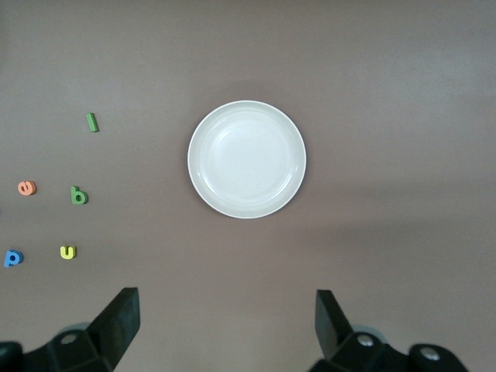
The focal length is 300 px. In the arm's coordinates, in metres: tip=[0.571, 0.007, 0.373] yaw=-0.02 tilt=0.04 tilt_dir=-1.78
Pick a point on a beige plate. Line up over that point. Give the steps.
Beige plate: pixel (246, 159)
Where the gripper would land: (243, 188)
Gap right in the image ≈ 0.007 m
Gap up in the image ≈ 0.052 m
Image right, in the arm's axes = (cos(yaw), sin(yaw)) = (cos(-0.02), sin(-0.02)) = (1.000, -0.020)
Image up, in the arm's axes = (-sin(yaw), cos(yaw)) = (0.020, 1.000)
Move = gap right · image right + gap up · image up = 0.007 · (1.000, -0.020) + 0.052 · (0.020, 1.000) = (0.008, 0.052) m
Goal = tip + move = (0.571, 0.007) + (0.008, 0.052) = (0.579, 0.059) m
Length of the move = √(0.008² + 0.052²) = 0.053 m
Lined up before the move (within 0.02 m)? 0.053 ≥ 0.02, so no
